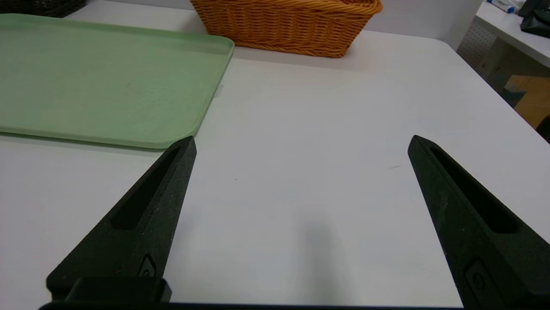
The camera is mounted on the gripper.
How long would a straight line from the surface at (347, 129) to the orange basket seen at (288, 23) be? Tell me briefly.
Roughly 20.0cm in a straight line.
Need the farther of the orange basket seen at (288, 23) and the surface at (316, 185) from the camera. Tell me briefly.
Probably the orange basket seen at (288, 23).
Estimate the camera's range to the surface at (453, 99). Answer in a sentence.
That's 38.5cm.
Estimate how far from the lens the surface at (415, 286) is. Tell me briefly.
Roughly 18.7cm from the viewpoint.
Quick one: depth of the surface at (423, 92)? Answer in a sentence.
That's 39.3cm.
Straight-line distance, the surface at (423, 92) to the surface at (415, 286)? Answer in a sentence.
I'd say 29.5cm.
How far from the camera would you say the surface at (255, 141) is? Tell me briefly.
28.3cm.
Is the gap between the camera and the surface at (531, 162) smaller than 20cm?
No
